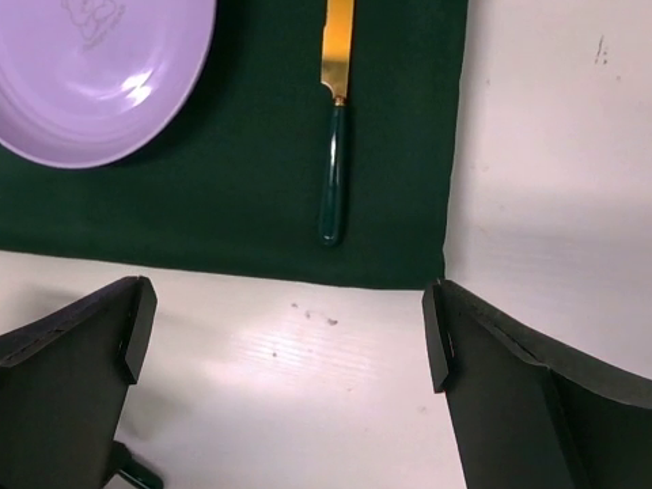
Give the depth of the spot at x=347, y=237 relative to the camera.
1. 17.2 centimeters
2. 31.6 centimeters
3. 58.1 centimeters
2
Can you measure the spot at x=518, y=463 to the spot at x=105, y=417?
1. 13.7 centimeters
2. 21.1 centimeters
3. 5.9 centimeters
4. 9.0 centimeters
4
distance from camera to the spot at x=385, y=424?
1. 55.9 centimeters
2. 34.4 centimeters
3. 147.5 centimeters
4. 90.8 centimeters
2
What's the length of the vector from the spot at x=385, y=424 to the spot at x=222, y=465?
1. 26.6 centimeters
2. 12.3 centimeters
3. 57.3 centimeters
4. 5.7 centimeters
2
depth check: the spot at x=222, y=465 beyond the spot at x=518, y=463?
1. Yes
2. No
1
